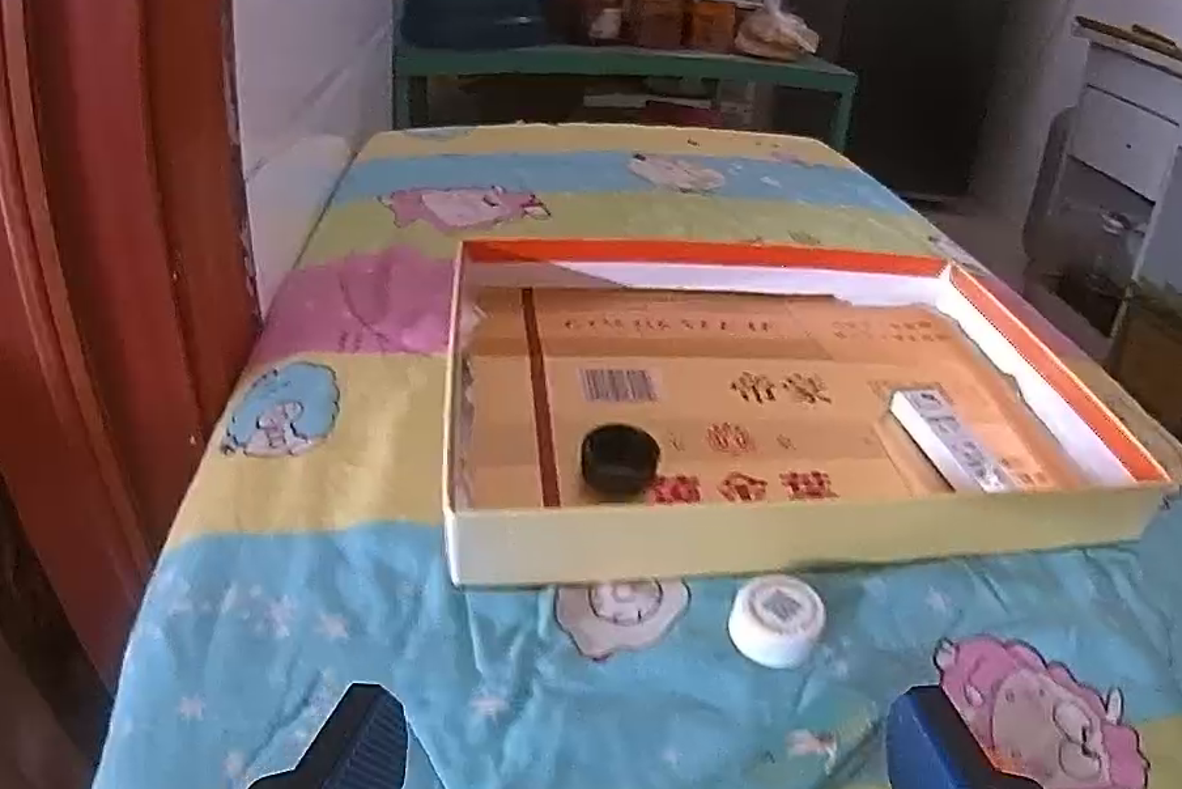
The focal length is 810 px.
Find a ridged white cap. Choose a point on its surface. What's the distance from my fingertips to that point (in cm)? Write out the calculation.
Where the fingertips would meet: at (650, 692), depth ≈ 13.1 cm
Ridged white cap: at (776, 618), depth ≈ 25.1 cm
Ahead = object depth - fingertip depth = 25.1 - 13.1 = 12.0 cm
Right of the fingertips ≈ 3.9 cm
Down from the fingertips ≈ 0.8 cm
Straight-line distance = √(ahead² + right² + down²) = √(12.0² + 3.9² + 0.8²) = 12.6 cm
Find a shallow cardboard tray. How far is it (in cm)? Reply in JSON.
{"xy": [798, 533], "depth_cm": 27.3}
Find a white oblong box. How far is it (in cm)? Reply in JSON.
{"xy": [953, 437], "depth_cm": 34.4}
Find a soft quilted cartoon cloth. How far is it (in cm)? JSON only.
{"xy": [254, 677], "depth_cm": 22.3}
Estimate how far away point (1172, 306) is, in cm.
134.7
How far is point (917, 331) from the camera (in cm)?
45.1
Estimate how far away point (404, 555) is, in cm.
27.1
